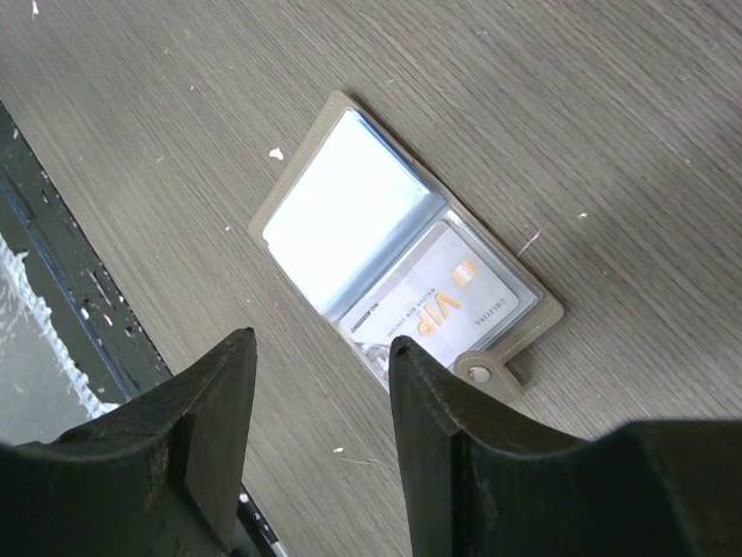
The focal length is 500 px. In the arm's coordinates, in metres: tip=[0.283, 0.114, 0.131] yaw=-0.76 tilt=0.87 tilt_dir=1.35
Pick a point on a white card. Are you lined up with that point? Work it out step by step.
White card: pixel (439, 302)
Spot straight below the gripper: (442, 291)
Error right in the image ≈ -0.002 m
Error up in the image ≈ -0.006 m
Image right, in the arm's axes = (cos(yaw), sin(yaw)) = (cos(-0.76), sin(-0.76)) = (0.725, -0.689)
Image up, in the arm's axes = (-sin(yaw), cos(yaw)) = (0.689, 0.725)
Move = error right × image right + error up × image up = -0.002 × (0.725, -0.689) + (-0.006) × (0.689, 0.725) = (-0.006, -0.003) m
Goal = tip + move = (0.283, 0.114) + (-0.006, -0.003) = (0.277, 0.111) m
Length of the move = √((-0.006)² + (-0.003)²) = 0.007 m
Lined up (within 0.02 m)? 0.007 < 0.02, so yes
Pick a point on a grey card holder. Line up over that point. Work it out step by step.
Grey card holder: pixel (385, 252)
Spot straight below the gripper: (442, 291)
Error right in the image ≈ -0.031 m
Error up in the image ≈ 0.017 m
Image right, in the arm's axes = (cos(yaw), sin(yaw)) = (cos(-0.76), sin(-0.76)) = (0.725, -0.689)
Image up, in the arm's axes = (-sin(yaw), cos(yaw)) = (0.689, 0.725)
Move = error right × image right + error up × image up = -0.031 × (0.725, -0.689) + 0.017 × (0.689, 0.725) = (-0.011, 0.034) m
Goal = tip + move = (0.283, 0.114) + (-0.011, 0.034) = (0.272, 0.148) m
Length of the move = √((-0.011)² + 0.034²) = 0.036 m
Lined up to begin with (within 0.02 m)? 0.036 ≥ 0.02, so no
